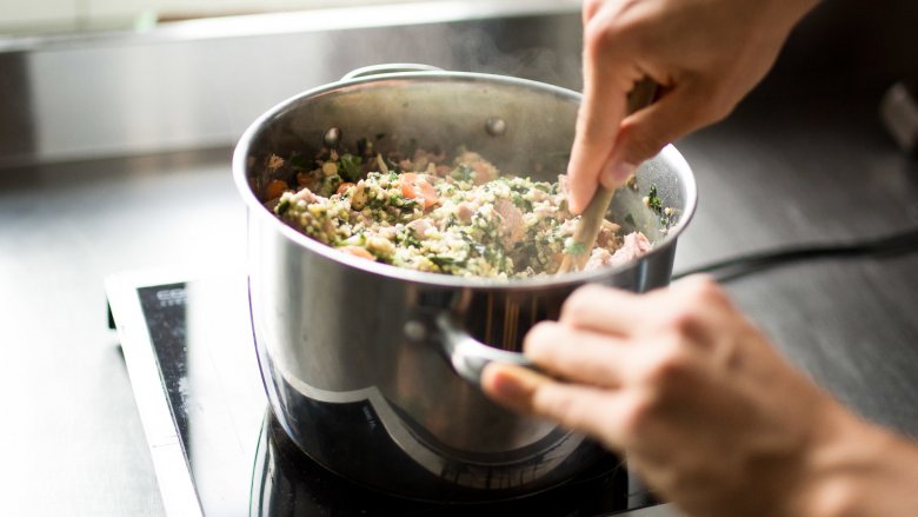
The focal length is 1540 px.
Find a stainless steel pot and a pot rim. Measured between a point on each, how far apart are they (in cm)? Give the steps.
Stainless steel pot: pixel (413, 324), depth ≈ 71.1 cm
Pot rim: pixel (430, 276), depth ≈ 69.6 cm
Offset across the image ≈ 2.4 cm
Depth offset = 71.1 − 69.6 = 1.5 cm
Straight-line distance = √(offset across the image² + depth offset²) = √(2.4² + 1.5²) = 2.8 cm
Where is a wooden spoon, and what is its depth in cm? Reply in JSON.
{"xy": [600, 196], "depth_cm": 80.4}
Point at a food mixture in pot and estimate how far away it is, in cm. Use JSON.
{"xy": [436, 214], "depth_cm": 86.8}
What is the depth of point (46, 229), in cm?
107.5
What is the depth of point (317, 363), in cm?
75.3
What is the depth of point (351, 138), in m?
0.91
